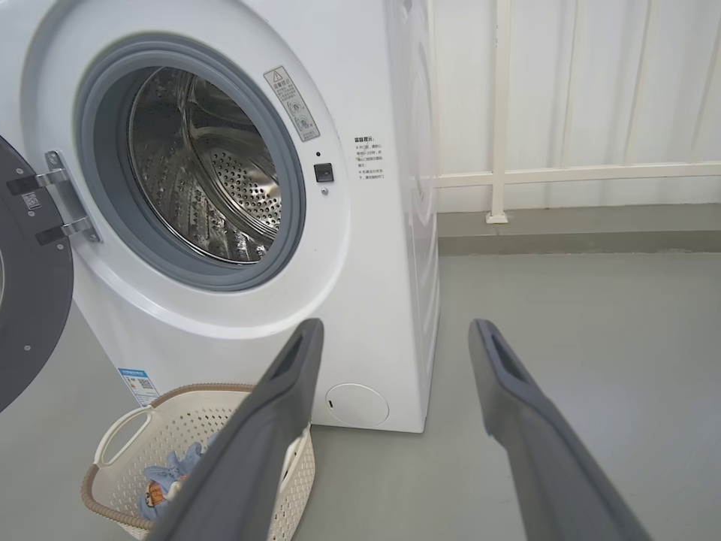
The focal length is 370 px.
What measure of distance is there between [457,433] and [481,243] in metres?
0.629

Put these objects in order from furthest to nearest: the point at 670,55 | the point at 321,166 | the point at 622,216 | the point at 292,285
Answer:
the point at 622,216 → the point at 670,55 → the point at 292,285 → the point at 321,166

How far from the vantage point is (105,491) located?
493 mm

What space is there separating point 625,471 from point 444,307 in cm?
49.7

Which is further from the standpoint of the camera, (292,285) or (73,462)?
(73,462)

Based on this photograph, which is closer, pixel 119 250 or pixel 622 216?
pixel 119 250

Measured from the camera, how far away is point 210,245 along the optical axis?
24.77 inches

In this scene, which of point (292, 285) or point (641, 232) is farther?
point (641, 232)

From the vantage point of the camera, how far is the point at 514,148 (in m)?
1.055

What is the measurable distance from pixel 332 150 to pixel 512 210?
0.942 m

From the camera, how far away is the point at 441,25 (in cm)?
94.4

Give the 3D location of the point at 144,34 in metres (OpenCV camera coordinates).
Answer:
(-0.236, -0.258, 0.404)

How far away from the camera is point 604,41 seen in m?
0.870

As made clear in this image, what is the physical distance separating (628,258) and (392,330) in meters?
0.869

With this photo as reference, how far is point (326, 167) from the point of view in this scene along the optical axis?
1.390ft

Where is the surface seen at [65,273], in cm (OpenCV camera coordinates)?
(-40.9, 0.5, 52.5)

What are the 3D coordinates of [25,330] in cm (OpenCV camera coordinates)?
(-43.6, 7.9, 48.9)

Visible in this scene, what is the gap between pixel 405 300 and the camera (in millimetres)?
460

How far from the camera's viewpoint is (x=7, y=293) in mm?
467

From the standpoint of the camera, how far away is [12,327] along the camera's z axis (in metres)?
0.477

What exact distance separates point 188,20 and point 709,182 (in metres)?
1.335

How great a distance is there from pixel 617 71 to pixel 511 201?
1.442ft

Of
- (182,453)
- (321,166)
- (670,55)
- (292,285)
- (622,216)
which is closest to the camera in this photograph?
(321,166)
